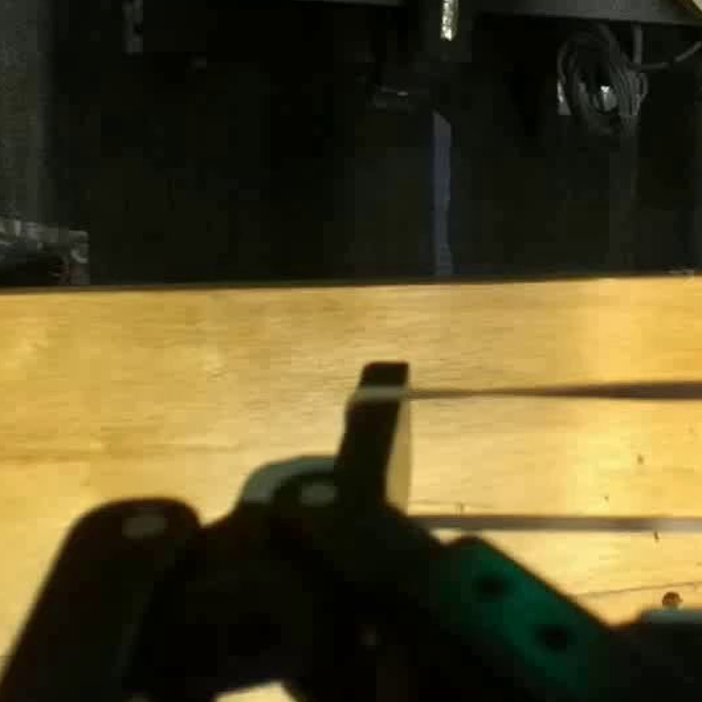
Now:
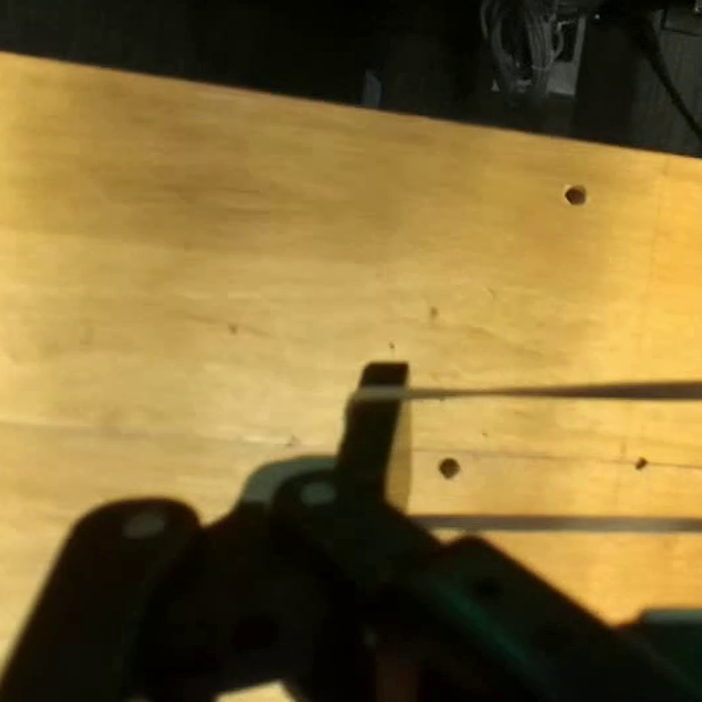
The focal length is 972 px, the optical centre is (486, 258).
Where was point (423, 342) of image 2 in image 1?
[632, 486]
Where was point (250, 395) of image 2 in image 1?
hidden
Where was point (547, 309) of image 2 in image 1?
out of view
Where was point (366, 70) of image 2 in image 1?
[433, 114]
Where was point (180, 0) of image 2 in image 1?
[247, 73]
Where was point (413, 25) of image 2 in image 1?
[474, 63]
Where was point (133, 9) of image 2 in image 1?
[203, 89]
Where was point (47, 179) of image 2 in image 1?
[277, 395]
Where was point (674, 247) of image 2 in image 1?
out of view
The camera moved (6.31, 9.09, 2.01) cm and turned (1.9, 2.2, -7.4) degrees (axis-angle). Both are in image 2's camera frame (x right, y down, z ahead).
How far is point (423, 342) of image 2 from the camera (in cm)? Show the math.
Match in image 1: (632, 486)
Lens distortion: small
Without the rotation = (632, 486) rotated by (-1.9, -2.2, 7.4) degrees = (563, 534)
Shift in y = 534 - 342 = 192 px
Pixels from centre = 534 - 258 = 276 px
Depth = (focal length * move down - pixels from centre * move ahead) / shift = (972 * 9.09 - 276 * 2.01) / 192 = (8835.48 - 554.76) / 192 = 8280.72 / 192 = 43.1 cm
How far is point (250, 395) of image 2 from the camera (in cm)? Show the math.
Match in image 1: hidden, so can't triangulate
Depth by eye ~ 41.5 cm
